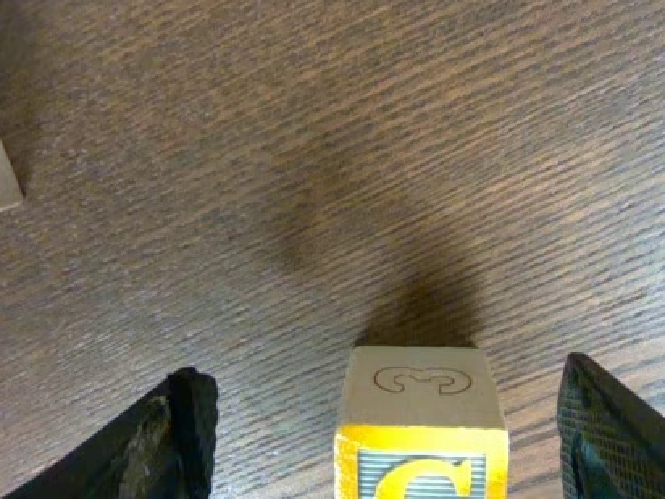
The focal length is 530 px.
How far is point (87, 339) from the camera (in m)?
0.123
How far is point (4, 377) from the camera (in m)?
0.127
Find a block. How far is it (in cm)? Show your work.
Position in the image: (420, 431)
Opposite edges: (339, 422), (502, 422)
Size in the image = 502 − 339 = 163 px
Real size ≈ 2.8 cm
Distance from the camera = focal length × real size / size in the image = 530 × 2.8 / 163 = 9.1 cm
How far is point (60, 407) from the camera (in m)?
0.128
